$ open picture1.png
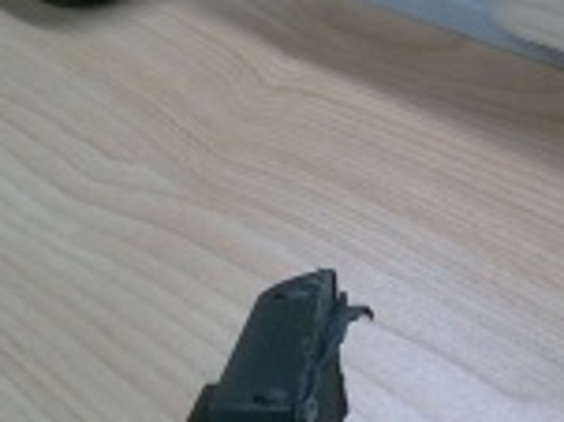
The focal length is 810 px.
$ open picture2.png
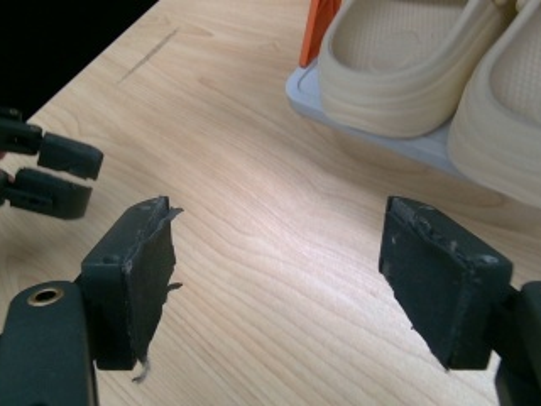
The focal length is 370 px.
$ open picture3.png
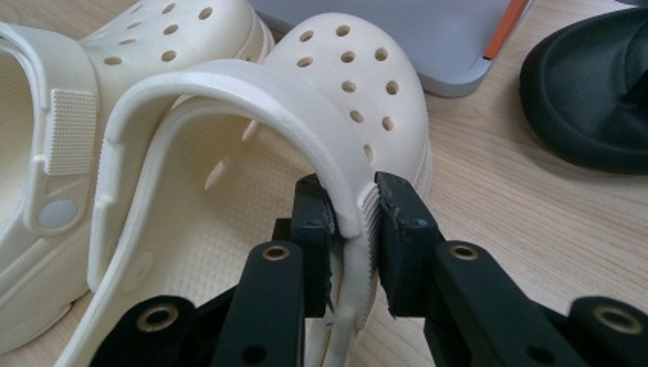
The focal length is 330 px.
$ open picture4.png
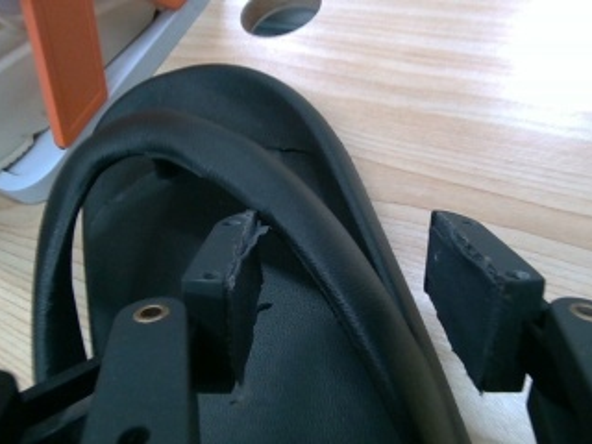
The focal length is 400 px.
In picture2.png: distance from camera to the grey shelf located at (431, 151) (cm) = 22
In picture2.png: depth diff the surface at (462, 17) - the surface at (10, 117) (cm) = -4
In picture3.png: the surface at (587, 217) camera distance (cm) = 17
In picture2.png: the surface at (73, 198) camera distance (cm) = 20
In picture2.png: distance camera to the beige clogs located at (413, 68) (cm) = 19
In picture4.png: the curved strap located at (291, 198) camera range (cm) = 9
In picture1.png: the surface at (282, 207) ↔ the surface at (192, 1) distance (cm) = 12
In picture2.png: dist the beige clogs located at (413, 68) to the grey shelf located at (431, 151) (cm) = 6
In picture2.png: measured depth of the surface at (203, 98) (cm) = 32
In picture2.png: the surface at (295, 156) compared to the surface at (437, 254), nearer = surface at (437, 254)
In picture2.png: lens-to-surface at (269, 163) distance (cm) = 26
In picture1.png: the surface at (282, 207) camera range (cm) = 24
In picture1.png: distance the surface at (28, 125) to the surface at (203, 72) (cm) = 7
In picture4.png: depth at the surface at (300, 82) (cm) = 21
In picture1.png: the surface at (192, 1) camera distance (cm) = 33
